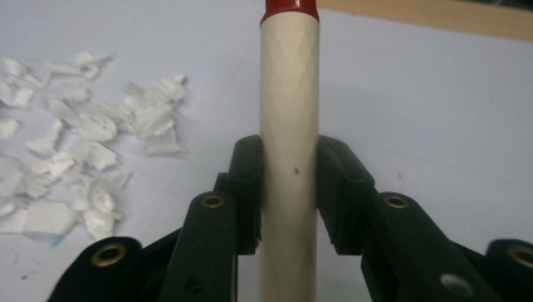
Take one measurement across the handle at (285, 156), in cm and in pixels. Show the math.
Actual size ≈ 1.8 cm
Edges: (264, 156), (316, 156)
Apparent size = 316 - 264 = 52 px
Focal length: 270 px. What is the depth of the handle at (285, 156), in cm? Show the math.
Depth = focal length · actual size / apparent size = 270 · 1.8 / 52 = 9.3 cm
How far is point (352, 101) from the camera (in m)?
0.203
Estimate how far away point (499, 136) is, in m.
0.184
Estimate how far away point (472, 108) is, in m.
0.197
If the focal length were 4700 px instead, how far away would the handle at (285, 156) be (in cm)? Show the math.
Depth = focal length · actual size / apparent size = 4700 · 1.8 / 52 = 162.7 cm
